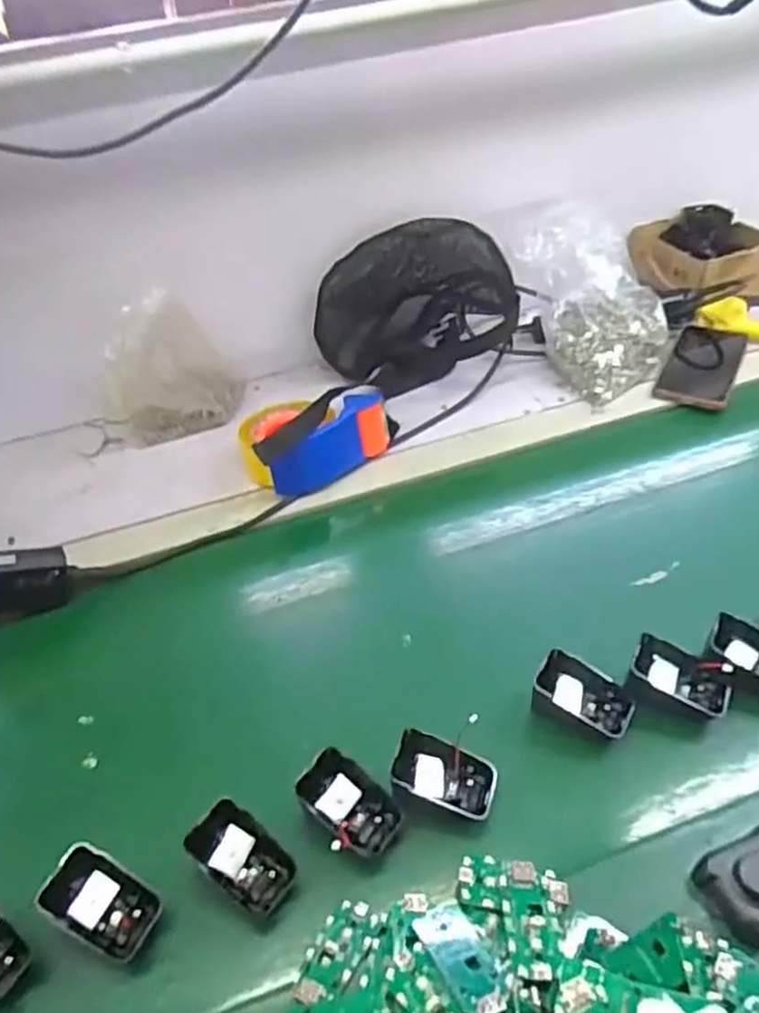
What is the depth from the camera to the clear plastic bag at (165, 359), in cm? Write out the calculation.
Opposite edges: (162, 289), (162, 443)
Actual size across the view ≈ 17.9 cm
Size in pixels = 443 - 289 = 154 px
Focal length ≈ 720 px
Distance from the camera = focal length × actual size / size in pixels = 720 × 17.9 / 154 = 83.7 cm
